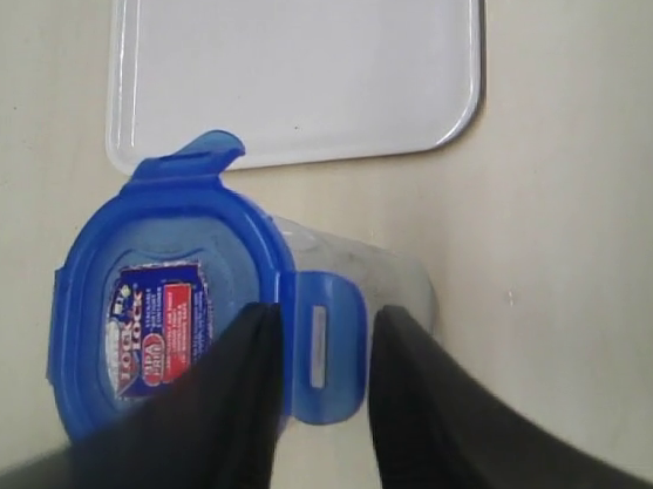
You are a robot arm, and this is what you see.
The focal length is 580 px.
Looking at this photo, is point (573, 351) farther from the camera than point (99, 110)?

No.

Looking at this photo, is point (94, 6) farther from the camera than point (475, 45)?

Yes.

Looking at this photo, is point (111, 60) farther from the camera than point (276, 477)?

Yes.

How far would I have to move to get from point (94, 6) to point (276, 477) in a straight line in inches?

14.5 in.

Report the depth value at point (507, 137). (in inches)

11.7 in.

